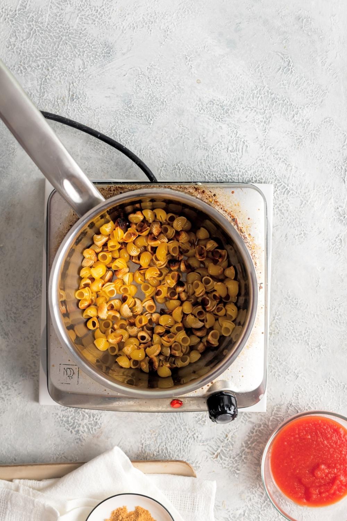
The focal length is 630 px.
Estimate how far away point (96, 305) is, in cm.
59.6
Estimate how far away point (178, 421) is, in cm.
66.5
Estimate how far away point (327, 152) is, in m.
0.68
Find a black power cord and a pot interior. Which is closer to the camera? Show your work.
Black power cord: pixel (104, 140), depth ≈ 65.7 cm
Pot interior: pixel (87, 336), depth ≈ 58.1 cm
Depths: 58.1 < 65.7
Answer: pot interior
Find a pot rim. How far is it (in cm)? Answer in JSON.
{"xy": [69, 243], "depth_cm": 52.8}
